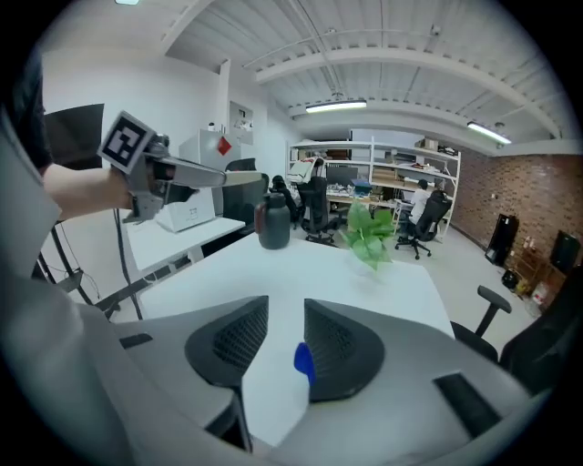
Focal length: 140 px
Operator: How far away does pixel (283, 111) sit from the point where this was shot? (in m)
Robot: about 2.715 m
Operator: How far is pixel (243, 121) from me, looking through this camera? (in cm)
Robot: about 166.2 cm
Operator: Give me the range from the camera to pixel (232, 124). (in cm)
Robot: about 152.6 cm
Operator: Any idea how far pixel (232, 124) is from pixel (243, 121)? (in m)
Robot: about 0.231 m
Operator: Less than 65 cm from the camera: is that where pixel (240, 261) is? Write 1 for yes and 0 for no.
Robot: 1
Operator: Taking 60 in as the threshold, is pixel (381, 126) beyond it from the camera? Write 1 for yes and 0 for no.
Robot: 1
